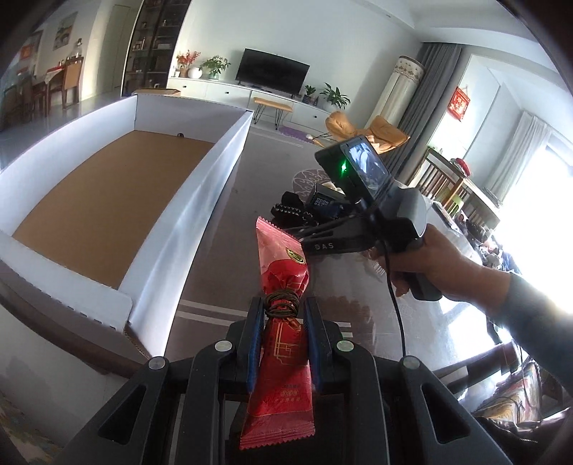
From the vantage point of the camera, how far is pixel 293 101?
246.3 cm

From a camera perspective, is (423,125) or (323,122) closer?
(423,125)

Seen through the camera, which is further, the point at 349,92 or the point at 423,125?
the point at 349,92

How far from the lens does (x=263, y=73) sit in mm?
2252

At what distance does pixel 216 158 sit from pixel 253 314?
7.16 inches

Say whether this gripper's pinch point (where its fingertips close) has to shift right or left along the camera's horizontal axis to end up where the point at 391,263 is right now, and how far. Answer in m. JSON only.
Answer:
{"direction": "right", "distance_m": 0.120}

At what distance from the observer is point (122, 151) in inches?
13.63

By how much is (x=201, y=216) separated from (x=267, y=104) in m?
2.697

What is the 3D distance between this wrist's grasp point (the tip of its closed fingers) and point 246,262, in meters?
0.147

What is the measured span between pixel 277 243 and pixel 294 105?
303.3cm

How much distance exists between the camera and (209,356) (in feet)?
0.231

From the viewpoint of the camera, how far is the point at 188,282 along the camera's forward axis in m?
0.222

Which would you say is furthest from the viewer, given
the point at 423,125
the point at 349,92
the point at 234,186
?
the point at 349,92

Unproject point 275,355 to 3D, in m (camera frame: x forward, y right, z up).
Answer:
(0.090, -0.003, -0.048)

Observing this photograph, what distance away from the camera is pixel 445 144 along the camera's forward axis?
2.087 metres

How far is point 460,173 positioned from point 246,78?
288.5 centimetres

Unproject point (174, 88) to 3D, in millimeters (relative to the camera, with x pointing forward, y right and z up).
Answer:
(2190, -1477, 2189)

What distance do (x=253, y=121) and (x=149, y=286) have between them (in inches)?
114.21

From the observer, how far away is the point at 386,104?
2308 mm

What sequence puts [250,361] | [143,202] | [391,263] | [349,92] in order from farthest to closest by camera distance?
1. [349,92]
2. [143,202]
3. [391,263]
4. [250,361]

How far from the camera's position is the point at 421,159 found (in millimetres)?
2220

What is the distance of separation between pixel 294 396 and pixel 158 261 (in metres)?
0.101

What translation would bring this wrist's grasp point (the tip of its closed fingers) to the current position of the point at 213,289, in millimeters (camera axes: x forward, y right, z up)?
(96, -73, -11)

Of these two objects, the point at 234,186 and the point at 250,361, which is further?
the point at 234,186

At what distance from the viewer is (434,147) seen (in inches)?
84.06

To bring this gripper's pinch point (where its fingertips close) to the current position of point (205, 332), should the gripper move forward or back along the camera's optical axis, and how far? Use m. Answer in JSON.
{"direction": "forward", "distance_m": 0.060}

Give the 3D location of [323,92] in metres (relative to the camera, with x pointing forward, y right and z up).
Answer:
(2.467, 0.577, 2.132)
